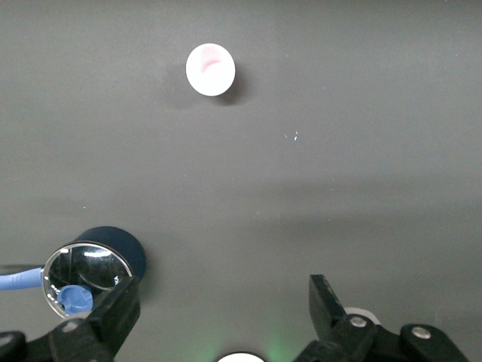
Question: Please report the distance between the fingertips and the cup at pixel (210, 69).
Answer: 44.3 centimetres.

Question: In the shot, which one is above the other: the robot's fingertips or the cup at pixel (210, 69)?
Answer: The cup at pixel (210, 69).

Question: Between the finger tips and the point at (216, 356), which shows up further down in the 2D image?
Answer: The point at (216, 356).

